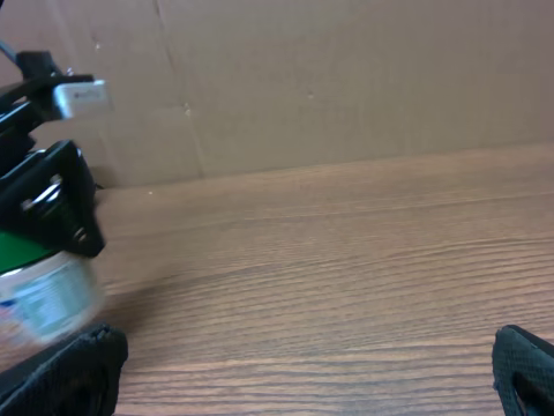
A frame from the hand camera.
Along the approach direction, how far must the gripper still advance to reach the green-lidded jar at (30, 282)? 12.0 centimetres.
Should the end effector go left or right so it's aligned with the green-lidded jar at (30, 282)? Left, no doubt.
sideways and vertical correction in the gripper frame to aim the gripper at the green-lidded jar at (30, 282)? Go 18.1 centimetres to the left and 7.0 centimetres down.
